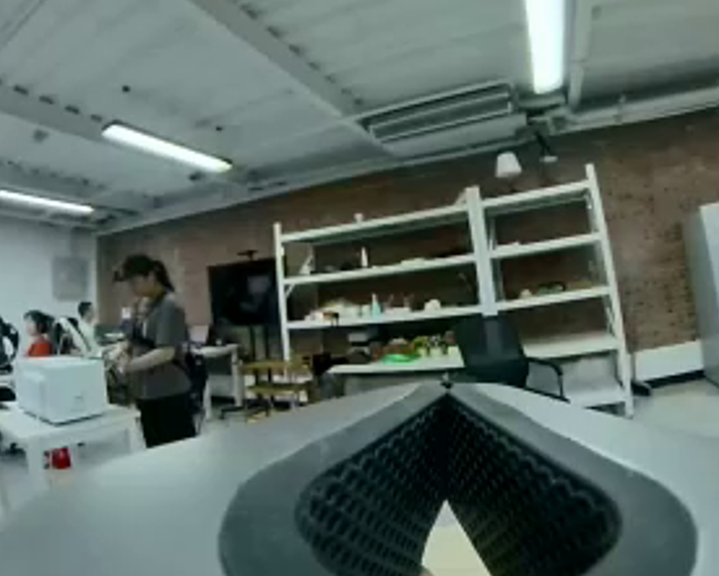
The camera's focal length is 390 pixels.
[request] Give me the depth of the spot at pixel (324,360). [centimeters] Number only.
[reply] 382.8
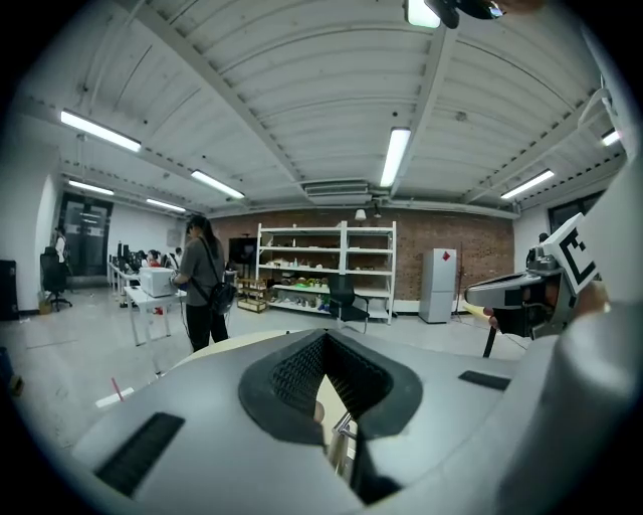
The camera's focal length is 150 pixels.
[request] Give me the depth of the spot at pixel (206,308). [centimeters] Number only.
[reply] 102.5
